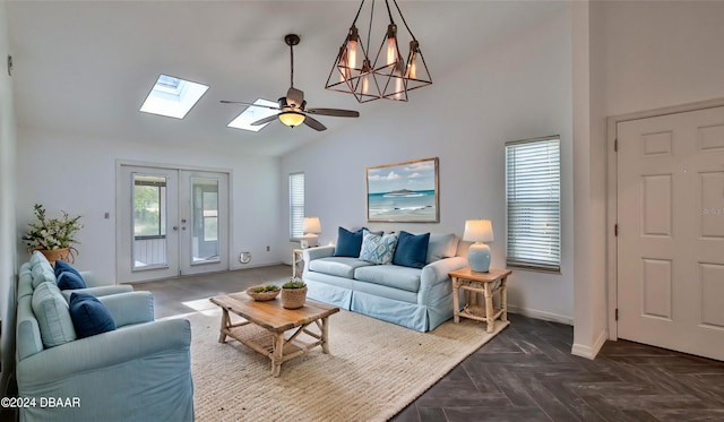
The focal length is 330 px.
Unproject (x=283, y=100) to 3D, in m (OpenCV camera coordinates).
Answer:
(-0.73, -1.03, 3.08)

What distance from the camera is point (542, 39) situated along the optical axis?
351 cm

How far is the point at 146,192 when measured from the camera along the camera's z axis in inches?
228

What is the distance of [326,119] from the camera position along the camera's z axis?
545 centimetres

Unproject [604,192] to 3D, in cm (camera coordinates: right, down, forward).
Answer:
(224, -17, 306)

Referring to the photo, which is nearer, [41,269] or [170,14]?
[41,269]

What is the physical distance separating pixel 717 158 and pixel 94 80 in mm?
6046

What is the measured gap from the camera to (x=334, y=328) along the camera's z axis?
3.43 meters

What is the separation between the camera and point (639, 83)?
2.93 metres

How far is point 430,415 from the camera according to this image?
2014 mm

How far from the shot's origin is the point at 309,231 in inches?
226

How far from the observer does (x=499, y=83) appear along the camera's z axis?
3865 millimetres

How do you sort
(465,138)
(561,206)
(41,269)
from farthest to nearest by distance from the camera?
(465,138)
(561,206)
(41,269)

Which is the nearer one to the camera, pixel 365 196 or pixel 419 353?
pixel 419 353

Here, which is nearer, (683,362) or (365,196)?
(683,362)

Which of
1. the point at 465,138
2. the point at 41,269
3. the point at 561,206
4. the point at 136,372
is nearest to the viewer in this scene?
the point at 136,372

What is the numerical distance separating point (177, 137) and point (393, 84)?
3738 mm

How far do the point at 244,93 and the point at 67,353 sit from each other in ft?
12.1

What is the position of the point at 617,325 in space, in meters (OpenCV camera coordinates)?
(2.38, 1.07, 3.10)

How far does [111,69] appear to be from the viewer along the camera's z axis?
3.62 meters

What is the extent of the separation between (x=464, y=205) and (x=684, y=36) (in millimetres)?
2428

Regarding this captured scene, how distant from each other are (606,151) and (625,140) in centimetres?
15

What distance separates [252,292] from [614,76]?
385 cm
